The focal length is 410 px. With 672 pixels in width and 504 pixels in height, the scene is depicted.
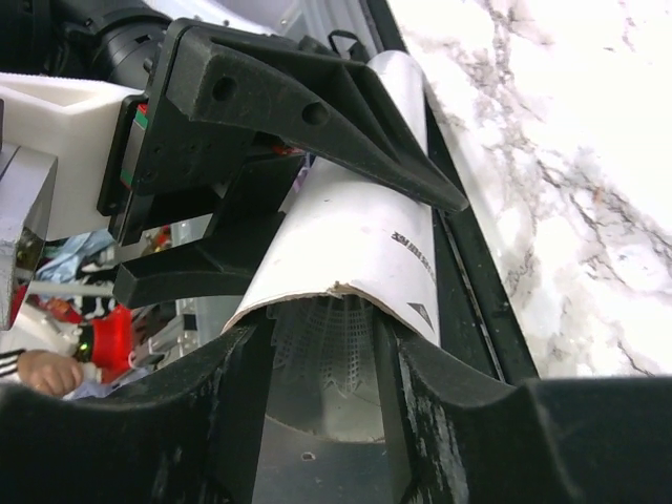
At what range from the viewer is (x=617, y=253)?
0.941 feet

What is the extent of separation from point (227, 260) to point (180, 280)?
2.2cm

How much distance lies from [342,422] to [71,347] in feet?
3.04

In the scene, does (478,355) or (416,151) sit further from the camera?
(478,355)

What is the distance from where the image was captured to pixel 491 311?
0.35 metres

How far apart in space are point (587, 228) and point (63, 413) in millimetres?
340

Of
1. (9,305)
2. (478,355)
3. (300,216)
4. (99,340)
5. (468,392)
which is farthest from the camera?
(99,340)

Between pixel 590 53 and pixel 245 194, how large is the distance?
0.30 meters

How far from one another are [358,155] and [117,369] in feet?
3.10

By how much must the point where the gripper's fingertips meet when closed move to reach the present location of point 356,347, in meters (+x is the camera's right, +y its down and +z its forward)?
(0.013, 0.015, 0.006)

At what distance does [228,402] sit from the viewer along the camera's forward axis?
0.08 m

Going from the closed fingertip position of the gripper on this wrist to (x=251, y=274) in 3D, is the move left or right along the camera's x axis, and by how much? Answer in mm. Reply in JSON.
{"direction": "left", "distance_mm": 33}

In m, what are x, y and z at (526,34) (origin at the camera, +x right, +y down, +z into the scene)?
(0.164, -0.193, 0.357)

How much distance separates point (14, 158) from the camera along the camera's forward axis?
11.1cm

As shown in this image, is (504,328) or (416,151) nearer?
(416,151)

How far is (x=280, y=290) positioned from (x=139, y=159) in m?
0.07

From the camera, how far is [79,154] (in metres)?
0.13

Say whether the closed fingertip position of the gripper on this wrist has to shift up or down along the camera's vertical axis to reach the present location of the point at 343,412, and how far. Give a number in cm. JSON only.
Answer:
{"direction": "down", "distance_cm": 3.5}

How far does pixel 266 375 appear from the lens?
0.12 m

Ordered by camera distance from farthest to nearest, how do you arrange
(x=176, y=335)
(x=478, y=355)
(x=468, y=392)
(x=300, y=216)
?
(x=176, y=335) > (x=478, y=355) > (x=300, y=216) > (x=468, y=392)

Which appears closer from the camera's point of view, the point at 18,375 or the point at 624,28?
the point at 624,28

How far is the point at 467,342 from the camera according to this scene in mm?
363

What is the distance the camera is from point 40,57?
0.525 feet

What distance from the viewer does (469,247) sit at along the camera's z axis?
1.230ft

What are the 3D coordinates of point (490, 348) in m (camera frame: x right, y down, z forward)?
(0.130, 0.080, 0.351)

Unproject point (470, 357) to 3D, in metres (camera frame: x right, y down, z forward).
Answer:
(0.115, 0.090, 0.359)

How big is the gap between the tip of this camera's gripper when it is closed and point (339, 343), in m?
0.02
